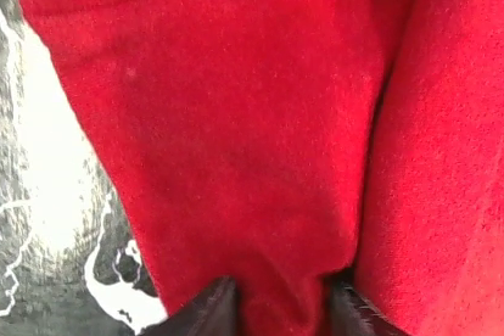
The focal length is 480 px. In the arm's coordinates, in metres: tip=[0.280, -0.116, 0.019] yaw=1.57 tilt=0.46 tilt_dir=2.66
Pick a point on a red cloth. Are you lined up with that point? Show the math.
Red cloth: pixel (262, 120)
Where the gripper would land: (281, 295)
Gap right in the picture ~ -0.006 m
Gap up in the picture ~ 0.056 m
Picture right, in the arm's axes = (cos(yaw), sin(yaw)) = (cos(1.57), sin(1.57)) = (0.001, 1.000)
Picture up, in the arm's axes = (-sin(yaw), cos(yaw)) = (-1.000, 0.001)
Move = gap right * picture right + gap up * picture up = -0.006 * (0.001, 1.000) + 0.056 * (-1.000, 0.001) = (-0.056, -0.006) m
New position = tip + move = (0.280, -0.116) + (-0.056, -0.006) = (0.224, -0.122) m
Length of the move = sqrt((-0.056)**2 + (-0.006)**2) = 0.056 m
Lined up (within 0.02 m)? 0.056 >= 0.02, so no
